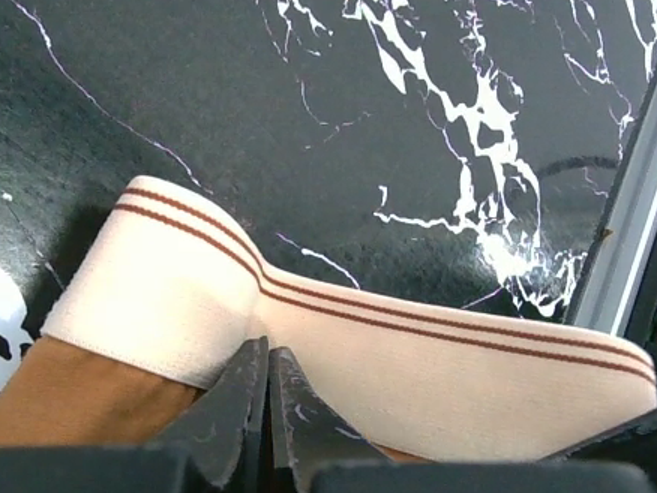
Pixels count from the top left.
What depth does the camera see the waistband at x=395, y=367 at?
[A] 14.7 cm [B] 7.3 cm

A

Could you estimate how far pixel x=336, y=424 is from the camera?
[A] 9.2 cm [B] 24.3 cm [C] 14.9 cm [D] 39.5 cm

A

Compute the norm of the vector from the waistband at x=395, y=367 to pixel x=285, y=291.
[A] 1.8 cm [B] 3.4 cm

B

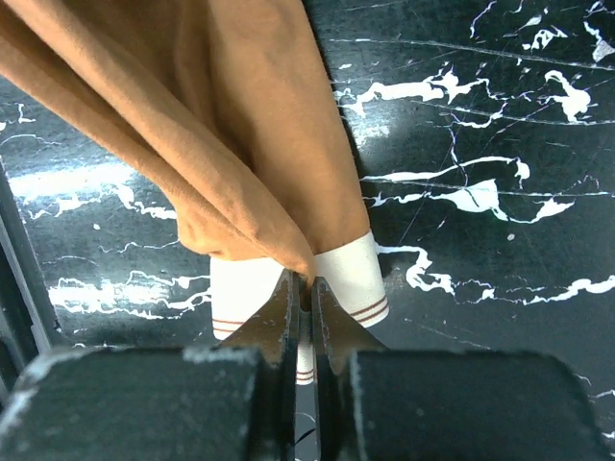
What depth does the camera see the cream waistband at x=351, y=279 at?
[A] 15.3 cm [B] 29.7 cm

A

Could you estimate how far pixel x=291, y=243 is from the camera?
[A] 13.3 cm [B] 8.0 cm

A

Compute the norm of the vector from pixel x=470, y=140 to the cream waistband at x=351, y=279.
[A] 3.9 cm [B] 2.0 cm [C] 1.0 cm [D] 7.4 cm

D

